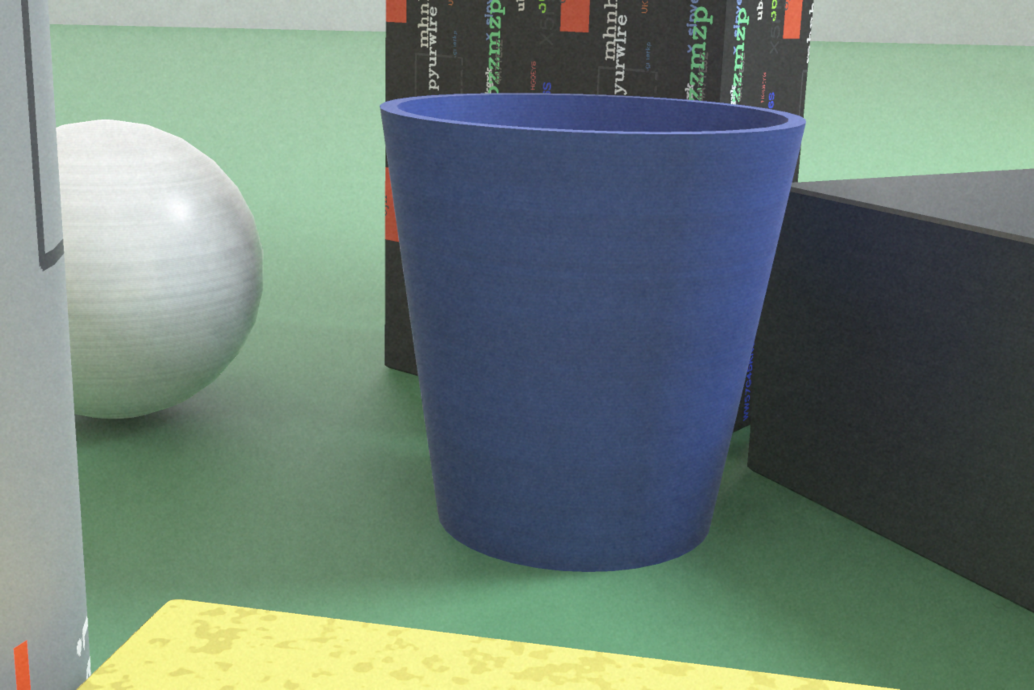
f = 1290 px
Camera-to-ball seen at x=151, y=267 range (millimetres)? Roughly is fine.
263 mm

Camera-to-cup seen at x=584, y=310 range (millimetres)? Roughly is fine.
205 mm

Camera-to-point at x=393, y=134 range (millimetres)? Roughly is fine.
216 mm

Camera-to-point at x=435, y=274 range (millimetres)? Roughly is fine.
216 mm

